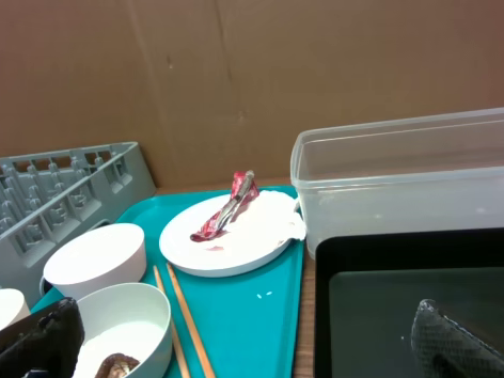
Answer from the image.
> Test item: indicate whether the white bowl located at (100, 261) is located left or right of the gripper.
left
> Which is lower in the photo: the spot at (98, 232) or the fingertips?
the fingertips
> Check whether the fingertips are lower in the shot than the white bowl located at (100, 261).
yes
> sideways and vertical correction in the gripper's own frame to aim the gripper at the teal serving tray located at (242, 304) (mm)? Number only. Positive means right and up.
-4, -186
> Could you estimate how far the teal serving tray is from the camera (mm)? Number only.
360
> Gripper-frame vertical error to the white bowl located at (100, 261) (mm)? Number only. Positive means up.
-195
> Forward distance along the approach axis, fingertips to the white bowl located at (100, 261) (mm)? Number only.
293
